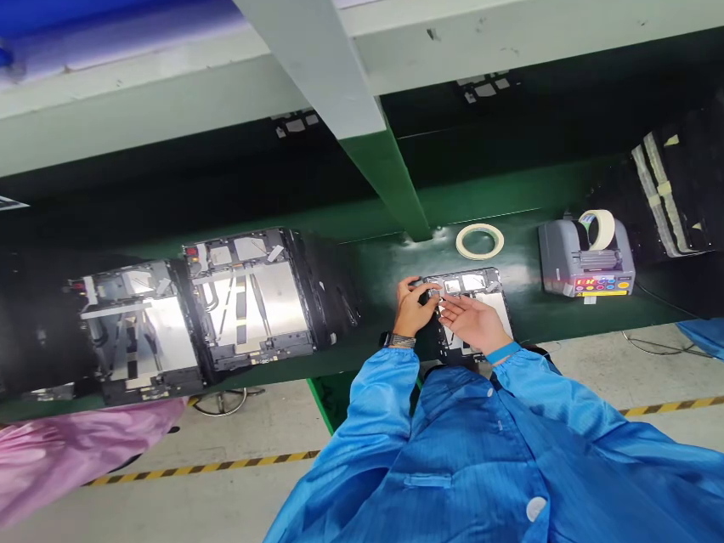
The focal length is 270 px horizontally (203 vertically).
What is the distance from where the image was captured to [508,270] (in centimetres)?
52.0

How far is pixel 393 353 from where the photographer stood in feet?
1.433

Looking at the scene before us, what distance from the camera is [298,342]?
400 millimetres

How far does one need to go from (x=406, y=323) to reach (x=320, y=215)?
0.461 meters

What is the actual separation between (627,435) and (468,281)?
37.2 cm

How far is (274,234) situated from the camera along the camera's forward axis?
1.424 feet

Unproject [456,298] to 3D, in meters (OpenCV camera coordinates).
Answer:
(0.184, 0.071, 0.496)

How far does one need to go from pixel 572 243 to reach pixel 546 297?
0.179 meters

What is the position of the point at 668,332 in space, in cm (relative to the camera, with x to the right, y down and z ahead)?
(142.8, 37.5, 89.7)

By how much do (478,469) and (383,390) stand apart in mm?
207

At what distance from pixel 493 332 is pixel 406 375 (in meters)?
0.168

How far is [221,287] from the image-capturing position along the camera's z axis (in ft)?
1.490

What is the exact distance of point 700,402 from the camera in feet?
2.858

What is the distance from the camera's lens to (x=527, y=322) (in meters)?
0.494

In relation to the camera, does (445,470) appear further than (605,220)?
No

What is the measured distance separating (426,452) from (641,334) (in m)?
1.406

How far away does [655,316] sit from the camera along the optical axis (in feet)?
1.347

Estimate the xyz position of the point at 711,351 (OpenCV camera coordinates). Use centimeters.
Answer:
(110.1, 33.6, 56.2)

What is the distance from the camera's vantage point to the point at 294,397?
1523 mm
